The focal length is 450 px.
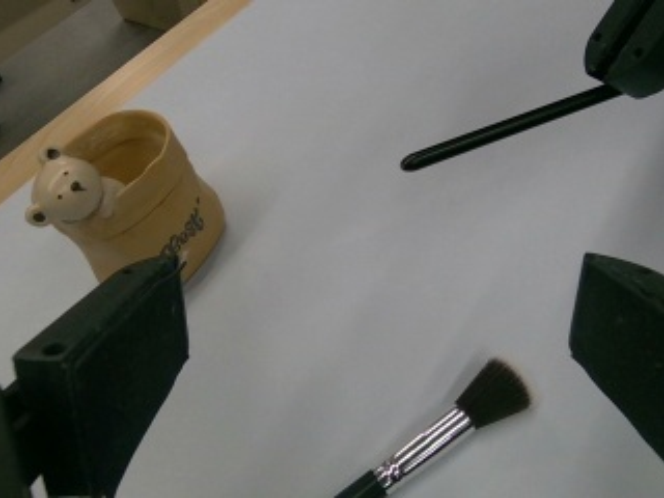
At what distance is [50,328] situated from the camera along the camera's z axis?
2.61 inches

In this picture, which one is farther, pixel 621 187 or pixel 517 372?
pixel 621 187

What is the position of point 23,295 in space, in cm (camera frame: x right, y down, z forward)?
(-20.2, 3.1, 29.3)

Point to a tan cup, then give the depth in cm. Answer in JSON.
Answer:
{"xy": [148, 202], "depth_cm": 22.3}

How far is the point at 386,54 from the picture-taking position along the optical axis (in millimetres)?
362

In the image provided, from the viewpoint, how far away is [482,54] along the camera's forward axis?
33.8cm

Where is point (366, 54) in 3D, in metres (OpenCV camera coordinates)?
(0.028, -0.159, 0.368)

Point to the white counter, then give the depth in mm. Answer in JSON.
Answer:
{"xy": [339, 237], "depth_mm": 268}

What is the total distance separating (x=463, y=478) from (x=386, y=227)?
13.6 cm

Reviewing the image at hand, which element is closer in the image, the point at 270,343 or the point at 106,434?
the point at 106,434

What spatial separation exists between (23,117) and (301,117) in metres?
1.69

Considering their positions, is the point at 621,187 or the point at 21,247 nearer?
the point at 621,187

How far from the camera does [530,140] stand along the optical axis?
0.28m

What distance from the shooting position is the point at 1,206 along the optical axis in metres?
0.35

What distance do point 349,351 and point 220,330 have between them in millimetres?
74

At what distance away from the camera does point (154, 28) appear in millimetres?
1772

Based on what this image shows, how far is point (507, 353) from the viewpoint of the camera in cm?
21.1

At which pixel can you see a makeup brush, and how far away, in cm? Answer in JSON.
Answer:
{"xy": [443, 430], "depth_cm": 19.0}

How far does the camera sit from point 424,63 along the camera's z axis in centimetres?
34.6

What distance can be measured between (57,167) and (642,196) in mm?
292

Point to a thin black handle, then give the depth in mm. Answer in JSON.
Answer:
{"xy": [503, 129], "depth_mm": 146}
